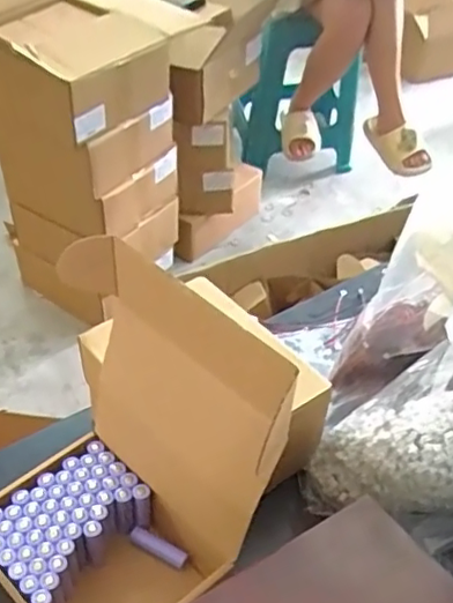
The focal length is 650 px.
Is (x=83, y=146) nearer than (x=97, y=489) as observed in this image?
No

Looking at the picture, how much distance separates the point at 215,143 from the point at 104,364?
1.32 metres

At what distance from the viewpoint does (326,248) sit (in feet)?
4.12

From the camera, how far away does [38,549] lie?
43.7 cm

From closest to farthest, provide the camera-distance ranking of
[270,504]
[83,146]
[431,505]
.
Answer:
[431,505] → [270,504] → [83,146]

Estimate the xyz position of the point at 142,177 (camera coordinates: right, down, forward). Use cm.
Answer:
(-19.8, -27.2, 156.2)

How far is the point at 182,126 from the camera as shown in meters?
1.68

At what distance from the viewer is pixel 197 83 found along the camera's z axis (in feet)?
5.35

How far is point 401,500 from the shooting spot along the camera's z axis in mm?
484

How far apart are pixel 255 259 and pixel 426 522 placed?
0.82 meters

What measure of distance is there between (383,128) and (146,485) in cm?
170.8

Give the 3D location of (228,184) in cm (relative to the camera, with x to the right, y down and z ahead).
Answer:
(-0.4, -29.5, 184.3)

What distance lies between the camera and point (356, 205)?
213.7 centimetres

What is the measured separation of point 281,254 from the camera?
125.8 cm

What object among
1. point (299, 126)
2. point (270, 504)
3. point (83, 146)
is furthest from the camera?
point (299, 126)

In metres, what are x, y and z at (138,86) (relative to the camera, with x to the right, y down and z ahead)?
(-0.190, -0.429, 1.442)

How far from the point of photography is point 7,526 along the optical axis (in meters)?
0.45

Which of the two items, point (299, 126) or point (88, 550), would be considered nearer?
point (88, 550)

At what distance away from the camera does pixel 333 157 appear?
223.0cm

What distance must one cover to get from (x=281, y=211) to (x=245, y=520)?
1722 mm

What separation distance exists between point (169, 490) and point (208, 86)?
1.36m

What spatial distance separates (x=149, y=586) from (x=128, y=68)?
3.808ft
